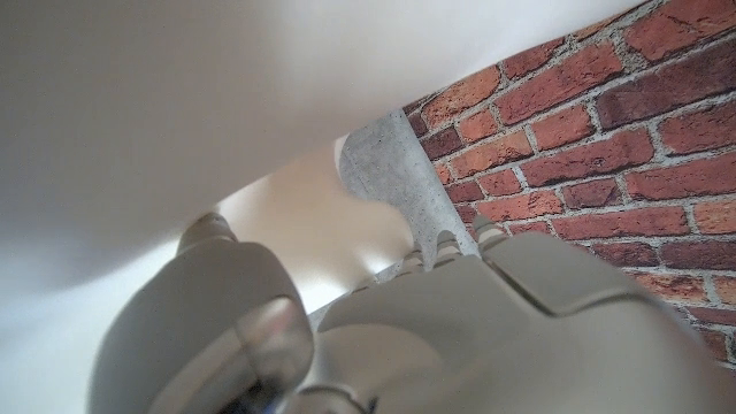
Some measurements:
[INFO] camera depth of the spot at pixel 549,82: 439 mm
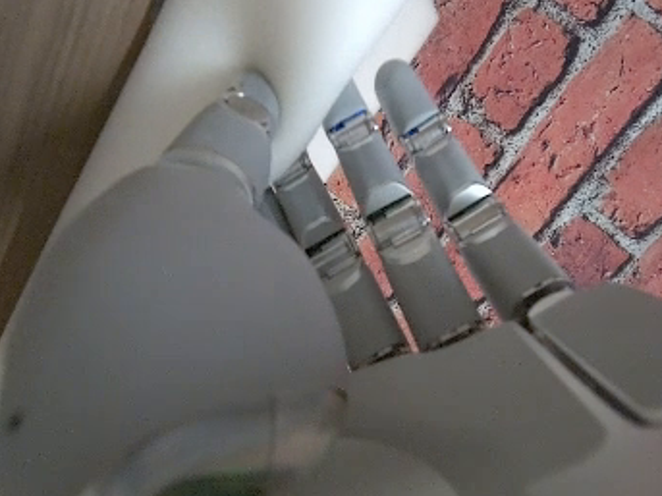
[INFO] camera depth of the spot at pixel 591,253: 380 mm
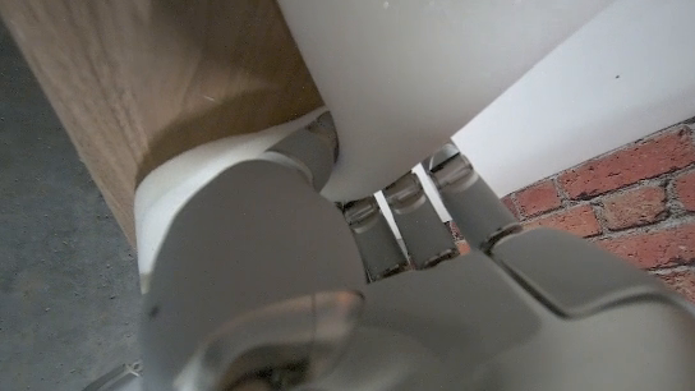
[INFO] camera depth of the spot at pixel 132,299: 706 mm
